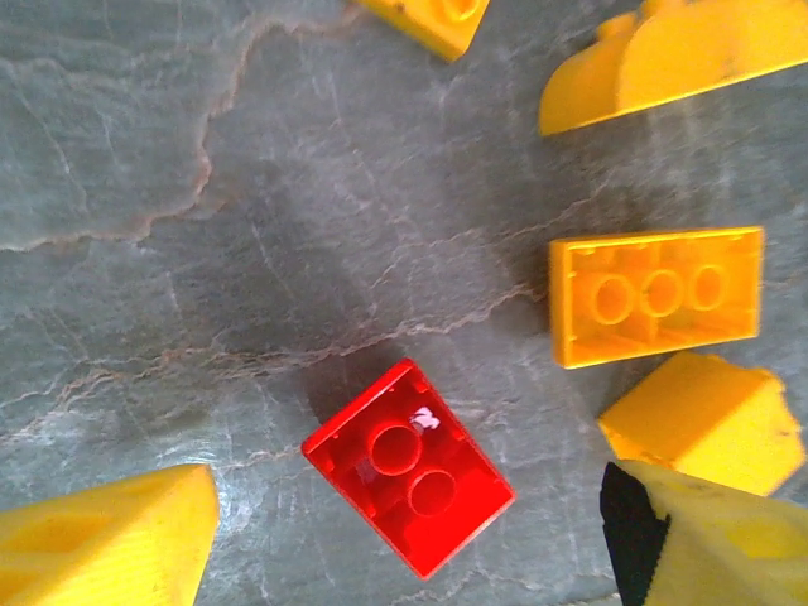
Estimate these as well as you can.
Prompt: Quick one, camera's view: which side of the flat orange-yellow brick located at (655, 297) is farther from the gripper, right or left?
Response: Right

Prompt: Ranking the objects by how close they appear to the image's bottom edge, closest first, does the wedge located at (700, 423) rank above the flat orange-yellow brick located at (655, 297)?
Response: Yes

Prompt: If you faced the camera, which of your ears, right or left, would be farther from the wedge located at (700, 423)?
Response: Right

Prompt: Suppose the flat orange-yellow brick located at (655, 297) gets nudged to the left in the picture; would it end up more centred?
Response: Yes

